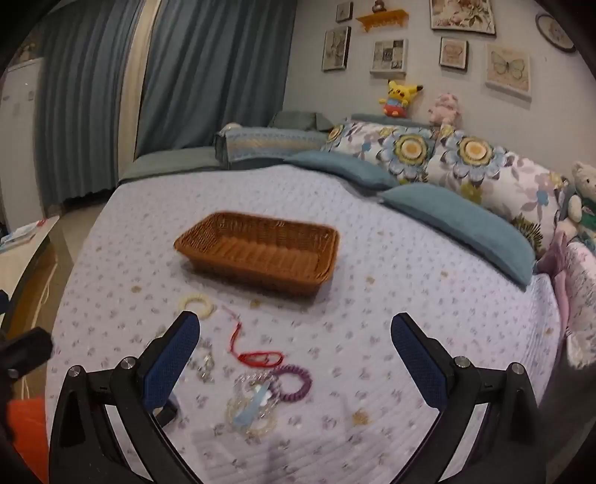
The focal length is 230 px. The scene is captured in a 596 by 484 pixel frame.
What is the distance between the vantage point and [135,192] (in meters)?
0.76

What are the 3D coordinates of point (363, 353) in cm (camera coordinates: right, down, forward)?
(9.1, 14.5, 28.2)

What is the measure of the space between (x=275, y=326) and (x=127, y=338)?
0.23 metres

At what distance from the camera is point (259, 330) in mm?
311

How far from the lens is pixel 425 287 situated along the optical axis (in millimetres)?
449

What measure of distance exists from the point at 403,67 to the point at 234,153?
4.046 ft

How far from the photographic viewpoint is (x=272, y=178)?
1.03 meters

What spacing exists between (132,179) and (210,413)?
139.2 cm

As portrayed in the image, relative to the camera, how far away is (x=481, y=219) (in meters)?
0.57

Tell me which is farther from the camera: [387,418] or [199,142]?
[199,142]

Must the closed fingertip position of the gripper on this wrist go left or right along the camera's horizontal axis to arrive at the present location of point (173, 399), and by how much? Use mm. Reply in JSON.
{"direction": "left", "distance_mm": 141}

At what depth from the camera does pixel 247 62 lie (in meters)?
1.81

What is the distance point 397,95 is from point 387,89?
0.660 ft

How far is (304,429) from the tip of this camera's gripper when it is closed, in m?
0.16

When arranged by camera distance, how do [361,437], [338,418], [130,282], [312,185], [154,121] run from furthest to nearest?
1. [154,121]
2. [312,185]
3. [130,282]
4. [338,418]
5. [361,437]

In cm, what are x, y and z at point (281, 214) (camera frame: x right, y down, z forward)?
(-4.6, -9.9, 67.9)

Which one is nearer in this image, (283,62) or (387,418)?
(387,418)

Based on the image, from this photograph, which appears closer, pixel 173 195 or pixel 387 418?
pixel 387 418

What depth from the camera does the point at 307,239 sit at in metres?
0.49

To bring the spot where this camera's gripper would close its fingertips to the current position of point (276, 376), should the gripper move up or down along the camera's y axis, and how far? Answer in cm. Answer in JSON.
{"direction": "down", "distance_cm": 12.0}

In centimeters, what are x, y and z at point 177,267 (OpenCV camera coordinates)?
(-23.4, 3.9, 40.4)

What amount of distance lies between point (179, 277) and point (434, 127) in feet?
4.07

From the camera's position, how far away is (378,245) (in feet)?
1.93

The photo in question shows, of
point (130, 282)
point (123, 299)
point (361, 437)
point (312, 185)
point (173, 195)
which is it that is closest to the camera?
point (361, 437)

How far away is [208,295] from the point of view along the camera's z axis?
1.177ft

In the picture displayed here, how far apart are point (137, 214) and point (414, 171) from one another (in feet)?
3.69

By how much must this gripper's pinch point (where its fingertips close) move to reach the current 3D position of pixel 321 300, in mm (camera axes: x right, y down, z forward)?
(41, 52, 249)
